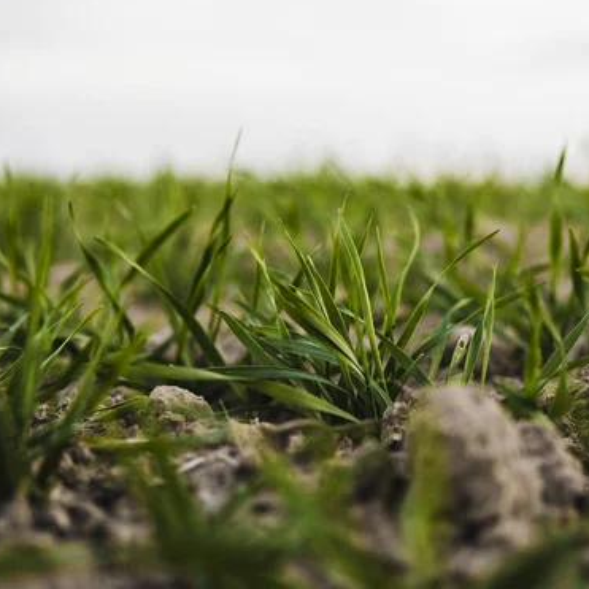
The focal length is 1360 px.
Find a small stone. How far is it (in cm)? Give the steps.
Pixel: (177, 404)
Endpoints: (148, 400), (211, 410)
Apparent size = sqrt((211 - 148)^2 + (410 - 400)^2) = 64 px
Physical size ≈ 2.7 cm
Distance = focal length * physical size / apparent size = 1360 * 2.7 / 64 = 57.4 cm
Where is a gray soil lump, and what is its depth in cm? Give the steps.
Pixel: (496, 475)
Endpoints: (448, 386), (529, 540)
Apparent size = sqrt((529 - 448)^2 + (540 - 386)^2) = 174 px
Physical size ≈ 6.1 cm
Distance = focal length * physical size / apparent size = 1360 * 6.1 / 174 = 47.7 cm
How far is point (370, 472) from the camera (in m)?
0.50
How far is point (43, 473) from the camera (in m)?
0.51
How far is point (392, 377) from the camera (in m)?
0.61
